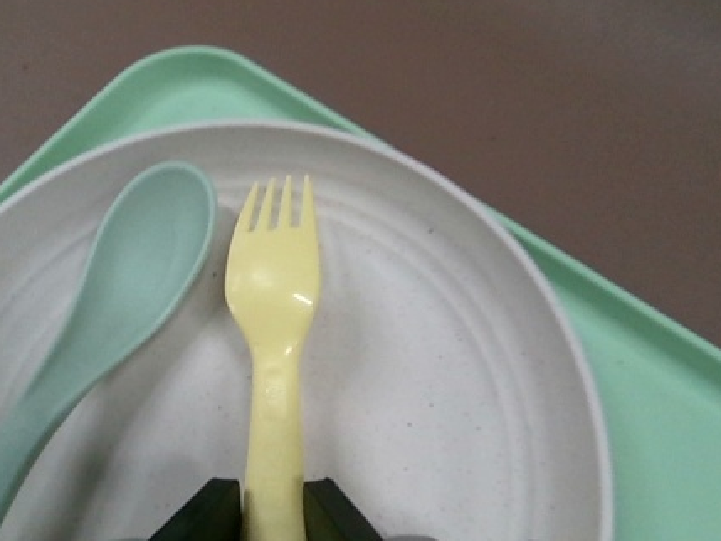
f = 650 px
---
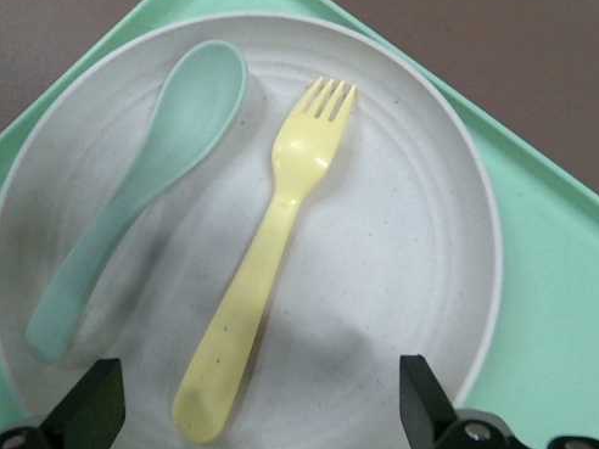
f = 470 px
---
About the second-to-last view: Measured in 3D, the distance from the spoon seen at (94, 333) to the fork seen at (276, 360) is 5.2 centimetres.
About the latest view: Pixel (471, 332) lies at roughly 17.3 centimetres from the camera.
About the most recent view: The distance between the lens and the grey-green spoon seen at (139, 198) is 18.5 centimetres.
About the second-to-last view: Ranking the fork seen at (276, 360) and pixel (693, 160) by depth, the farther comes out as pixel (693, 160).
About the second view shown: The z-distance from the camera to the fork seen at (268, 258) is 19.2 centimetres.
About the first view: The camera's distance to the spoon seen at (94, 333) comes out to 17.7 centimetres.
